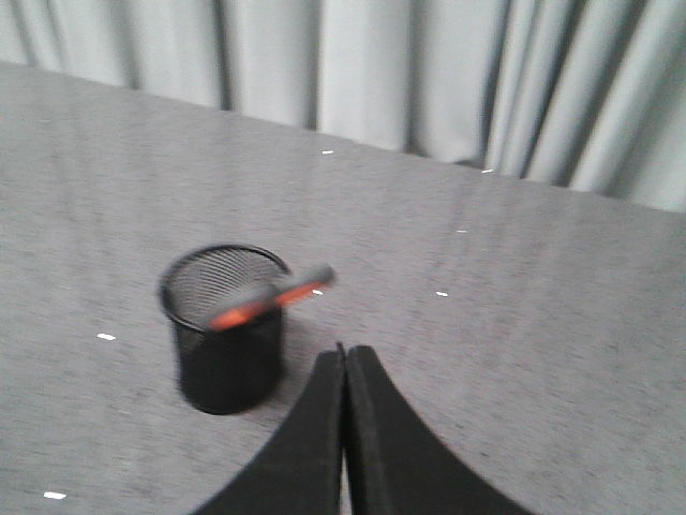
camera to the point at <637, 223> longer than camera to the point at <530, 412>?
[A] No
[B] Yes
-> [B] Yes
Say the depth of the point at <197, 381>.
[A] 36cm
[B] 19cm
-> [A] 36cm
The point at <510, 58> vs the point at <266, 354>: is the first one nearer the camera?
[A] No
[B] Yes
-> [A] No
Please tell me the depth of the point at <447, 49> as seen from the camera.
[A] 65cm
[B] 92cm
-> [A] 65cm
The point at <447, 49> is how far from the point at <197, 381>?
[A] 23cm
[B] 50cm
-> [B] 50cm
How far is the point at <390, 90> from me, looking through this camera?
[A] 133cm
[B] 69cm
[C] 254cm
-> [B] 69cm
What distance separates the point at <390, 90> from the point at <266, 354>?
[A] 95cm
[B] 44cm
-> [B] 44cm
